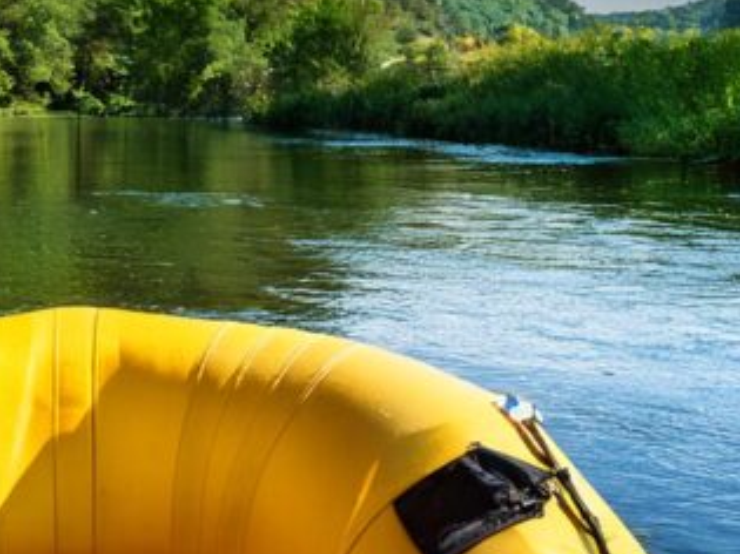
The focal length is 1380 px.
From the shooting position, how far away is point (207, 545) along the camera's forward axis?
2.95 m

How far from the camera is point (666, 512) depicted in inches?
174

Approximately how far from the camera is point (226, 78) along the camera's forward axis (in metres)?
55.3

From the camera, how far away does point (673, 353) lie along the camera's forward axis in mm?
6709

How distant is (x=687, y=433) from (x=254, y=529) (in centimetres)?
286

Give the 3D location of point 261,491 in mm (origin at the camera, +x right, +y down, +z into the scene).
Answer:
(-222, 431, 2846)

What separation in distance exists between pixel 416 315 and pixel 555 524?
534 cm

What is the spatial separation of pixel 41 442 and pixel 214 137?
30014 mm

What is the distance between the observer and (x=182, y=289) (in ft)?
27.5

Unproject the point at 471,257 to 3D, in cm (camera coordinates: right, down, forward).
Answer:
(72, -16, 1005)

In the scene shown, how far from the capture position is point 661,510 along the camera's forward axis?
14.6 ft

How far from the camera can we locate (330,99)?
123 ft

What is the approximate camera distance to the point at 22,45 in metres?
52.8

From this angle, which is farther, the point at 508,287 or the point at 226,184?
the point at 226,184

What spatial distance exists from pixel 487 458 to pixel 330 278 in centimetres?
660

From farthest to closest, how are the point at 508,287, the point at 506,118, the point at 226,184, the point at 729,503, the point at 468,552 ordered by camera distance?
the point at 506,118, the point at 226,184, the point at 508,287, the point at 729,503, the point at 468,552

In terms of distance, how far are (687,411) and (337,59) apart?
115 ft

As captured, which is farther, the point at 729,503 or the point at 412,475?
the point at 729,503

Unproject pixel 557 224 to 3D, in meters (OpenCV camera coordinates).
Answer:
(1.60, -0.47, 12.03)

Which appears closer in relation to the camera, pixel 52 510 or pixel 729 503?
pixel 52 510

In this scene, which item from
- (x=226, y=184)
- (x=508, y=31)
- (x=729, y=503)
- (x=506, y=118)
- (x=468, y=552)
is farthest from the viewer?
(x=508, y=31)

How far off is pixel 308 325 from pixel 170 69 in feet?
168

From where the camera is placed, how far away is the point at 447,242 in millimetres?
10891
